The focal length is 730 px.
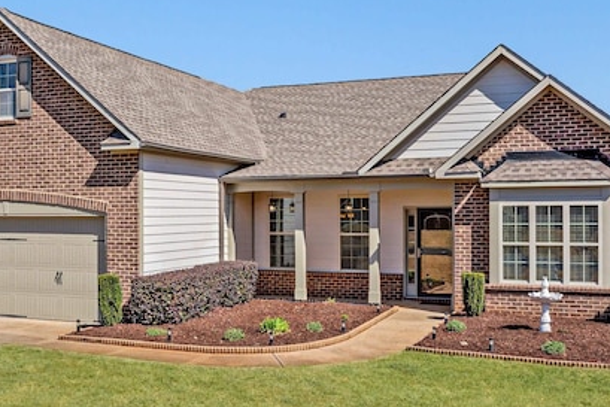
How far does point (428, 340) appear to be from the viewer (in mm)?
13099

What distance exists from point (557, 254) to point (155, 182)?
330 inches

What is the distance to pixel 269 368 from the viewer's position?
11.0 m

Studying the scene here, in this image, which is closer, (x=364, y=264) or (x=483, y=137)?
(x=483, y=137)

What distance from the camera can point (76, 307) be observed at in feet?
51.1

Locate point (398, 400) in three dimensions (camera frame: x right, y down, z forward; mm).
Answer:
(1178, 2483, 9356)

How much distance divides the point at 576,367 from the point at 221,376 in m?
5.36

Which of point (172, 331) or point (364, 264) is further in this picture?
point (364, 264)

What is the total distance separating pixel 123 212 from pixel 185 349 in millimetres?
3875

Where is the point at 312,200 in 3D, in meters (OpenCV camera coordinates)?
(0.19, -0.08, 19.78)

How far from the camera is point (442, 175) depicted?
1592 cm

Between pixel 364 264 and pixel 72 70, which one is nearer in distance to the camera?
pixel 72 70

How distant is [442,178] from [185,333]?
21.1 feet

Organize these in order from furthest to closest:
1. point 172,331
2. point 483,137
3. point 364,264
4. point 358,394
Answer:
point 364,264, point 483,137, point 172,331, point 358,394

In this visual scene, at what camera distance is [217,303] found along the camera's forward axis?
16.1 metres

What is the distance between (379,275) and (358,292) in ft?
3.62

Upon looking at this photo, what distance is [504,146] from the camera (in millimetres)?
16107

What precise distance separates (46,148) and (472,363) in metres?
9.88

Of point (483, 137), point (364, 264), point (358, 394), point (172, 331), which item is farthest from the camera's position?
point (364, 264)

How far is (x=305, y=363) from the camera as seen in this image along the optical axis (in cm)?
1147

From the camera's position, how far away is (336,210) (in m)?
19.6

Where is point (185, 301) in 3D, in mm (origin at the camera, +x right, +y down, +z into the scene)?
(-2400, 1980, 14617)

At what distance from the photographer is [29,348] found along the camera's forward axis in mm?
12268
